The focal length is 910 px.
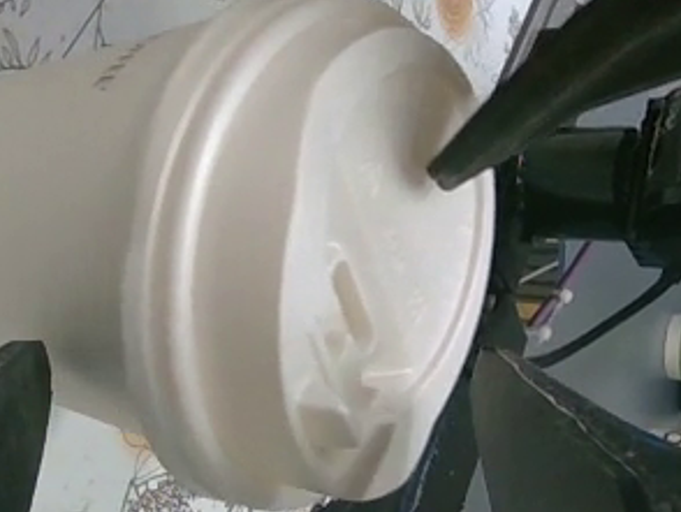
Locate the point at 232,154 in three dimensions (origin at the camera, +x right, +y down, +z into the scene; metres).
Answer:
(-0.015, -0.014, 0.123)

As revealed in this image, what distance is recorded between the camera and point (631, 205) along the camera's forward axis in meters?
0.463

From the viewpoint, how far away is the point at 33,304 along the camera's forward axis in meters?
0.146

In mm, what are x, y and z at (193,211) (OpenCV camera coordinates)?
(-20, -6, 121)

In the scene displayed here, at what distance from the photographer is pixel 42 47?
0.785ft

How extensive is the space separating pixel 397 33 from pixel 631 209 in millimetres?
345

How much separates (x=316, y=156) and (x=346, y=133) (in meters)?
0.010

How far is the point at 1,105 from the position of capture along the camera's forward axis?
16.2cm

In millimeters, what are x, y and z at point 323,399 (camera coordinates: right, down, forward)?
(-3, 21, 135)

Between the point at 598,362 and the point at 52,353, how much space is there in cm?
59.4

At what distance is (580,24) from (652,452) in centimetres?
6.2

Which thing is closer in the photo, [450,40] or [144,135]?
[144,135]

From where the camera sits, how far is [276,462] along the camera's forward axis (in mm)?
132

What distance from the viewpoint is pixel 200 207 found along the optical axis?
0.121m

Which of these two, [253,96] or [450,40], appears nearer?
[253,96]

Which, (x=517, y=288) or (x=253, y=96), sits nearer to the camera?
(x=253, y=96)

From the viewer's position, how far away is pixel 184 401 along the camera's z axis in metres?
0.124

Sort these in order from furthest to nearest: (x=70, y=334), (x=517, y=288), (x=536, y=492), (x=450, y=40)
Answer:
(x=517, y=288), (x=450, y=40), (x=70, y=334), (x=536, y=492)

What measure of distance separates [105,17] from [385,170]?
0.143m

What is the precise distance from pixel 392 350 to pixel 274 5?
0.061m

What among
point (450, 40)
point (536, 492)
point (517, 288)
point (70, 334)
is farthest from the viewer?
point (517, 288)

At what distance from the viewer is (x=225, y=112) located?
0.124m

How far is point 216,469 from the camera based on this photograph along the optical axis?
0.130 metres
